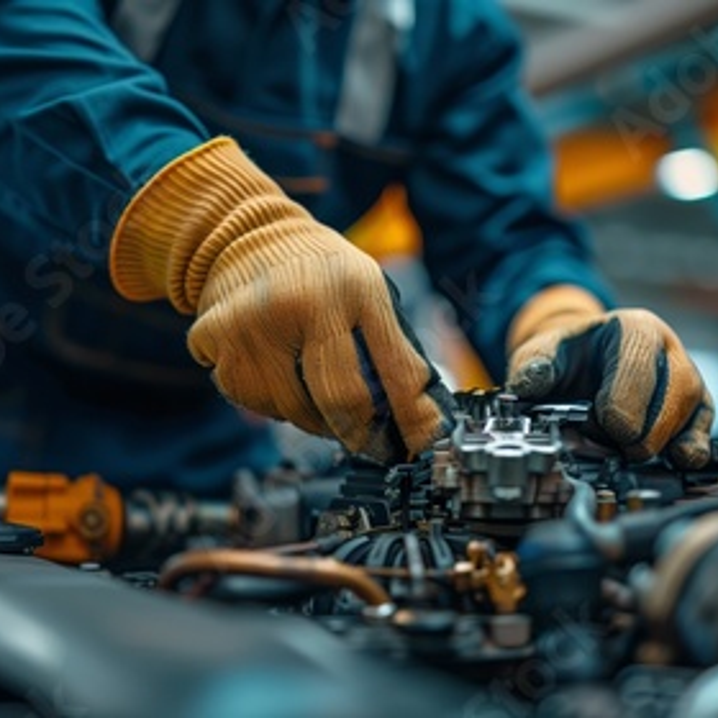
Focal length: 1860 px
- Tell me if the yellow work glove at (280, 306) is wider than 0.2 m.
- No.
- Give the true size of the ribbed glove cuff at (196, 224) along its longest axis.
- Approximately 0.097 m.
